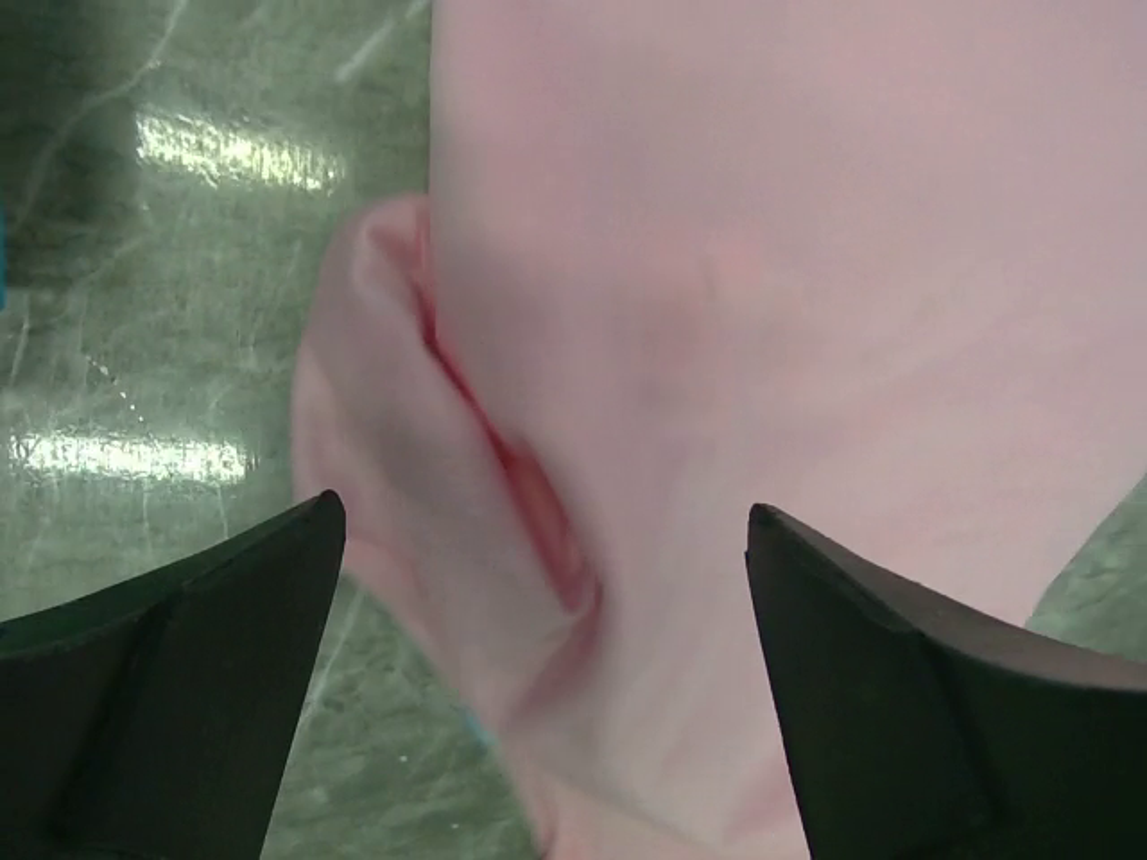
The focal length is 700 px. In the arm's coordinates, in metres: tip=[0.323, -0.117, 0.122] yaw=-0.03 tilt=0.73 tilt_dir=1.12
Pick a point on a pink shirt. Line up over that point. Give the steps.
Pink shirt: at (807, 258)
Going straight down, the gripper lands at: (454, 421)
Gap right in the picture ≈ 0.144 m
Gap up in the picture ≈ 0.057 m
Picture right, in the arm's axes = (cos(yaw), sin(yaw)) = (cos(-0.03), sin(-0.03)) = (1.000, -0.030)
Picture up, in the arm's axes = (-sin(yaw), cos(yaw)) = (0.030, 1.000)
Move = gap right · picture right + gap up · picture up = 0.144 · (1.000, -0.030) + 0.057 · (0.030, 1.000) = (0.146, 0.053) m
Target = tip + move = (0.323, -0.117) + (0.146, 0.053) = (0.469, -0.064) m
Length of the move = √(0.146² + 0.053²) = 0.155 m
Lined up before the move (within 0.02 m)? 0.155 ≥ 0.02, so no
